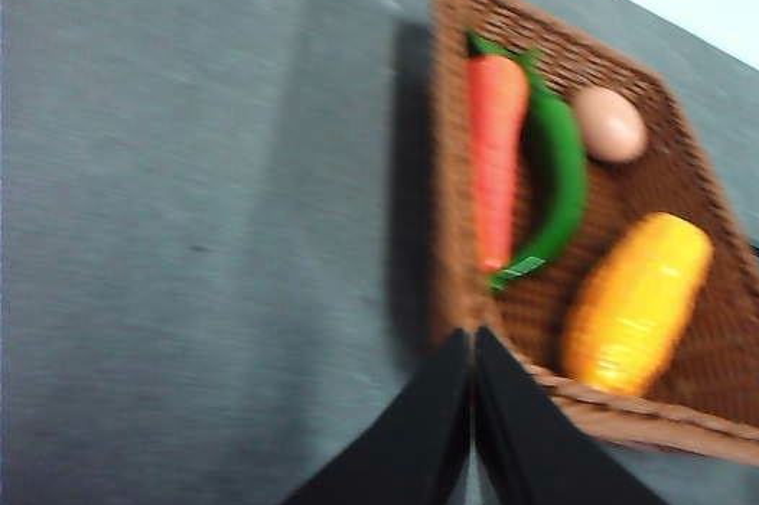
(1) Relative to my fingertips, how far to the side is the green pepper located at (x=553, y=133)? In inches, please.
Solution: 1.8 right
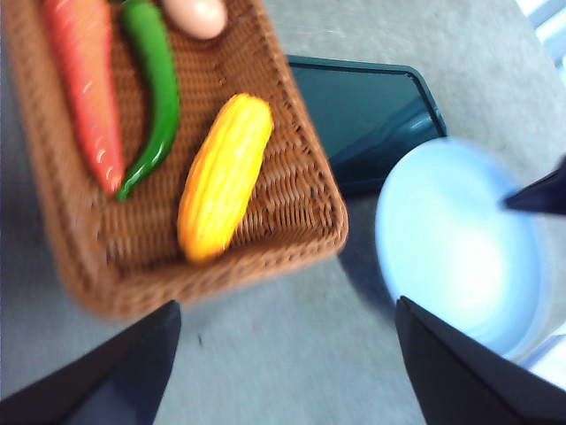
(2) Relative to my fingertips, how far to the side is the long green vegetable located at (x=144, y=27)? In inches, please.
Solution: 4.4 left
